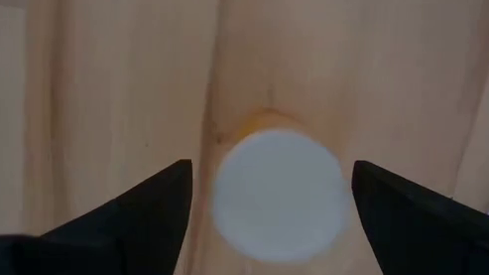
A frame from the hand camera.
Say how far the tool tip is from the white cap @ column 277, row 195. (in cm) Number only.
1.0
